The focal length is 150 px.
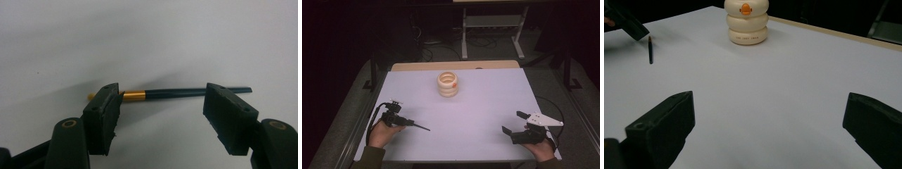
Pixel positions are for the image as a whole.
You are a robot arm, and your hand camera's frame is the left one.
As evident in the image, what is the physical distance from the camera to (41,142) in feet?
0.380

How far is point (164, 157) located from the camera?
0.134m

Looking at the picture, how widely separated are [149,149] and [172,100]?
4.8cm

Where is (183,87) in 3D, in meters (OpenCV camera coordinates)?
(0.032, 0.002, 0.143)

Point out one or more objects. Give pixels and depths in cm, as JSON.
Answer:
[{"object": "thin dark pencil", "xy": [183, 93], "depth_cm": 14.0}]

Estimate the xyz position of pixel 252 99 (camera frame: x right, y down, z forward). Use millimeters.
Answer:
(107, 15, 157)

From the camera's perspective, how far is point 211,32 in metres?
0.155

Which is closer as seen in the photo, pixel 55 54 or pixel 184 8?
pixel 55 54

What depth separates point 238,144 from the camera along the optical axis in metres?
0.069

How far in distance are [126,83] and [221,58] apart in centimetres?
9.9

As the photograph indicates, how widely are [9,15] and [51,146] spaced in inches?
4.94

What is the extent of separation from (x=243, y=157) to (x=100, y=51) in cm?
16.3

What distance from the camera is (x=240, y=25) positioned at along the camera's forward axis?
6.40 inches

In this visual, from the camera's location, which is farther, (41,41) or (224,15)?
(224,15)

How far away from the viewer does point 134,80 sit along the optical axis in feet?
0.441

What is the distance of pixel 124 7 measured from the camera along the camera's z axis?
0.139m

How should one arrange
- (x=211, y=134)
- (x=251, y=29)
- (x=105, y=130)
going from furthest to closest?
(x=251, y=29) → (x=211, y=134) → (x=105, y=130)

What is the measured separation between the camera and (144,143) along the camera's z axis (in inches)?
5.17
